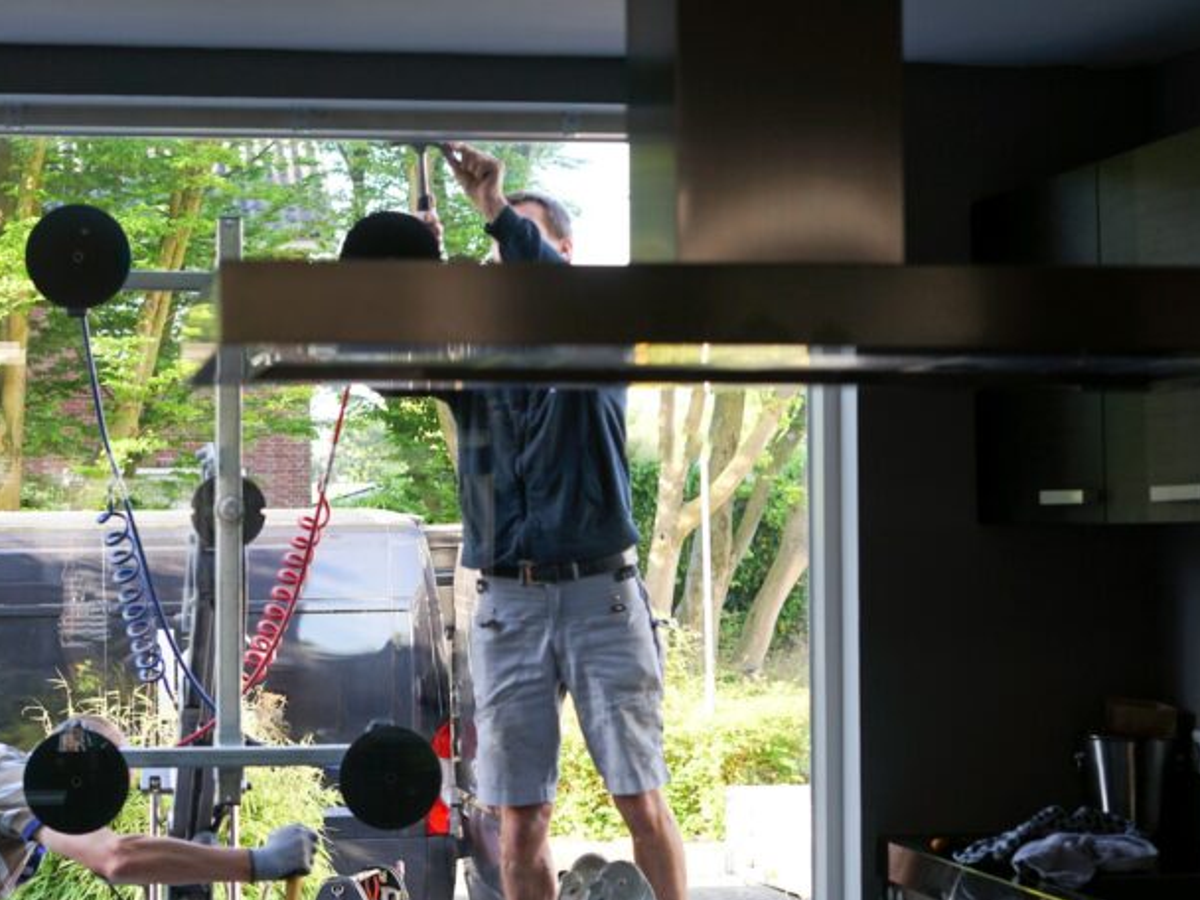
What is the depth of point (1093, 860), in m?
3.723
